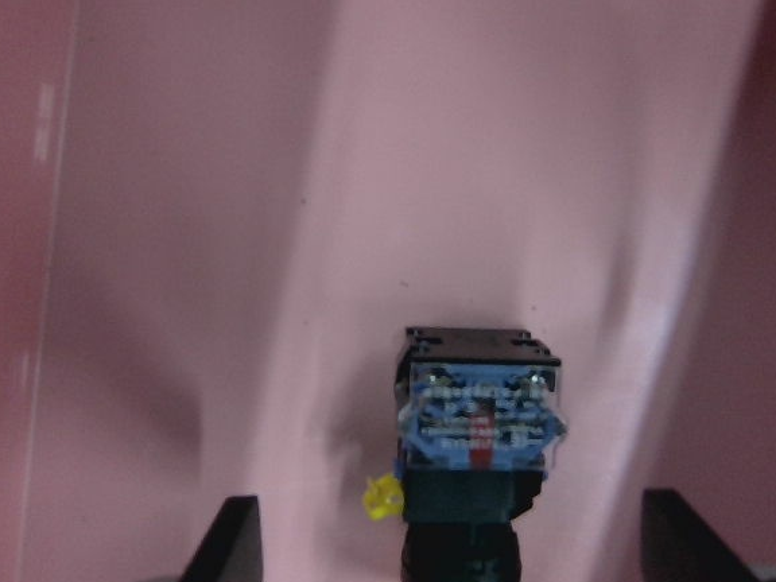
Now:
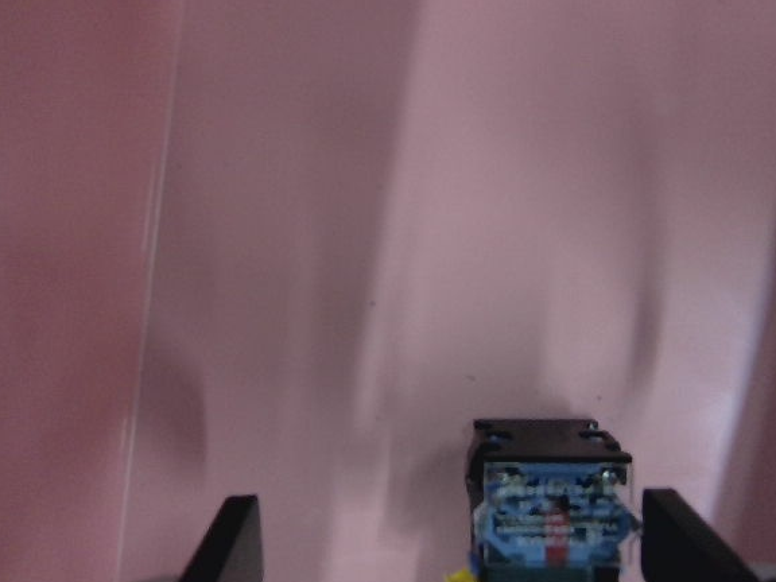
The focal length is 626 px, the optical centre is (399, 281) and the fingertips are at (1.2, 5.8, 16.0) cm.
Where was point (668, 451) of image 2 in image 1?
[599, 365]
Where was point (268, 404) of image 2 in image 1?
[189, 310]
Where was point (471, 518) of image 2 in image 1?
[397, 423]
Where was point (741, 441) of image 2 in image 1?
[671, 356]
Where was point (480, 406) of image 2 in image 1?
[412, 313]
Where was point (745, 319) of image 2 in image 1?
[683, 234]
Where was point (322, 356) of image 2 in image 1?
[248, 257]
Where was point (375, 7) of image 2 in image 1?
out of view
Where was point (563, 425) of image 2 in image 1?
[496, 333]
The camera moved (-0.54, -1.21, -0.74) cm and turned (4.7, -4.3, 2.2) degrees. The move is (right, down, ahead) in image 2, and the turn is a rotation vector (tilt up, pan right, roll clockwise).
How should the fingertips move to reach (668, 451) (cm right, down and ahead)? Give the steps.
Match in image 1: (599, 365)
Lens distortion: small
Without the rotation = (599, 365) rotated by (-4.7, 4.3, -2.2) degrees = (660, 412)
Disparity in y = 412 - 451 = -39 px
Pixels from centre = 412 - 281 = 131 px
Depth = (focal length · move down - pixels from centre · move ahead) / disparity = (626 · (-1.21) - 131 · (-0.74)) / (-39) = (-757.46 - (-96.94)) / (-39) = -660.52 / (-39) = 16.9 cm
Right of the camera = (x - centre x) · depth / focal length = (668 - 399) · 16.9 / 626 = 7.3 cm
Down from the camera = (y - centre y) · depth / focal length = (451 - 281) · 16.9 / 626 = 4.6 cm
Offset = (right, down, depth) - fingertips = (7.3, 4.6, 16.9) - (1.2, 5.8, 16.0) = (6.1, -1.2, 0.9) cm
Between the fingers? no
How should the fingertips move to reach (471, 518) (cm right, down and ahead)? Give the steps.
Match in image 1: (397, 423)
Lens distortion: small
Without the rotation = (397, 423) rotated by (-4.7, 4.3, -2.2) degrees = (451, 478)
Disparity in y = 478 - 518 = -40 px
Pixels from centre = 478 - 281 = 197 px
Depth = (focal length · move down - pixels from centre · move ahead) / disparity = (626 · (-1.21) - 197 · (-0.74)) / (-40) = (-757.46 - (-145.78)) / (-40) = -611.68 / (-40) = 15.3 cm
Right of the camera = (x - centre x) · depth / focal length = (471 - 399) · 15.3 / 626 = 1.8 cm
Down from the camera = (y - centre y) · depth / focal length = (518 - 281) · 15.3 / 626 = 5.8 cm
Offset = (right, down, depth) - fingertips = (1.8, 5.8, 15.3) - (1.2, 5.8, 16.0) = (0.6, 0.0, -0.7) cm
Between the fingers? yes
